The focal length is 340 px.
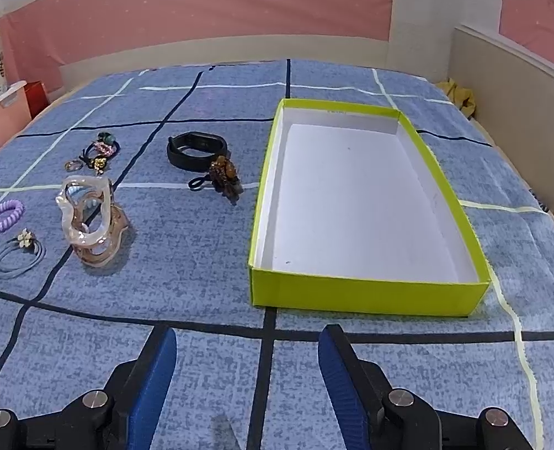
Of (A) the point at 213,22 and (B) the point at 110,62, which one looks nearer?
(A) the point at 213,22

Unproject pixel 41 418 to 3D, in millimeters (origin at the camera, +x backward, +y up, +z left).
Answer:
(-61, -49, 59)

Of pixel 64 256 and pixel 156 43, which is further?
pixel 156 43

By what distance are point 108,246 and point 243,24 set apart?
1.470 m

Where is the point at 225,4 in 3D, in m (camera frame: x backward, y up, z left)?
(-1.291, 1.007, 0.206)

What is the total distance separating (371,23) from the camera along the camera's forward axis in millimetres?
1290

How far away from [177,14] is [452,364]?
1674 mm

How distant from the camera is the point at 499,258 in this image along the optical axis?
0.772 feet

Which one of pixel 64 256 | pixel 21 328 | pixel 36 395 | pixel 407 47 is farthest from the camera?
pixel 407 47

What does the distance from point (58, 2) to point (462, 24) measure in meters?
1.992

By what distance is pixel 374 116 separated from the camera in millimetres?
390

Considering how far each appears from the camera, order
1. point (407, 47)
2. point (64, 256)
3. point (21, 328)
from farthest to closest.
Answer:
point (407, 47) > point (64, 256) > point (21, 328)

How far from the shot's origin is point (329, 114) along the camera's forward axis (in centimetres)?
39.4

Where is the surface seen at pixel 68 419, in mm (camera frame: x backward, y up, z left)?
(-58, -45, 48)

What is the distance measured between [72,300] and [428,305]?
0.228 meters

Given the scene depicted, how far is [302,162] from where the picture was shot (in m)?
0.330

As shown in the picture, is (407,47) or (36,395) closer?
(36,395)

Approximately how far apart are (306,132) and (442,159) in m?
0.161

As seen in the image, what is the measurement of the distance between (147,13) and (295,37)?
719mm

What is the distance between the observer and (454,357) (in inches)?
6.61

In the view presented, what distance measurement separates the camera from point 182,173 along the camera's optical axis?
0.318m

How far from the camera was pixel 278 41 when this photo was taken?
1392mm

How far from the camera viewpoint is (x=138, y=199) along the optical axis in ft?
0.932
